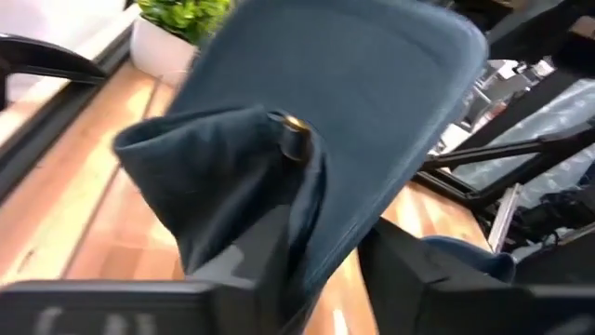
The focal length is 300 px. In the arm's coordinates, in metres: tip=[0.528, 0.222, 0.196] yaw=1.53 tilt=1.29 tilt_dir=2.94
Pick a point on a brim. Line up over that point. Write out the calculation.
Brim: at (373, 102)
Where the gripper would land: (327, 222)
Error right in the image ≈ -0.005 m (measured in the arm's xy plane; from this camera angle, the point appears right of the landing spot)
Error up in the image ≈ 0.022 m
Image right, in the arm's axes = (cos(yaw), sin(yaw)) = (cos(1.53), sin(1.53)) = (0.041, 0.999)
Image up, in the arm's axes = (-sin(yaw), cos(yaw)) = (-0.999, 0.041)
Move = error right · image right + error up · image up = -0.005 · (0.041, 0.999) + 0.022 · (-0.999, 0.041) = (-0.022, -0.004) m
Goal = tip + move = (0.528, 0.222) + (-0.022, -0.004) = (0.506, 0.218) m
Distance to move = √((-0.022)² + (-0.004)²) = 0.022 m
Lined up already (within 0.02 m)? 0.022 ≥ 0.02, so no
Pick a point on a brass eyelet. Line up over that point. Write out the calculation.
Brass eyelet: at (297, 140)
Where the gripper would land: (327, 222)
Error right in the image ≈ -0.020 m
Error up in the image ≈ 0.022 m
Image right, in the arm's axes = (cos(yaw), sin(yaw)) = (cos(1.53), sin(1.53)) = (0.041, 0.999)
Image up, in the arm's axes = (-sin(yaw), cos(yaw)) = (-0.999, 0.041)
Move = error right · image right + error up · image up = -0.020 · (0.041, 0.999) + 0.022 · (-0.999, 0.041) = (-0.023, -0.019) m
Goal = tip + move = (0.528, 0.222) + (-0.023, -0.019) = (0.505, 0.203) m
Distance to move = √((-0.023)² + (-0.019)²) = 0.030 m
Lined up already (within 0.02 m)? 0.030 ≥ 0.02, so no
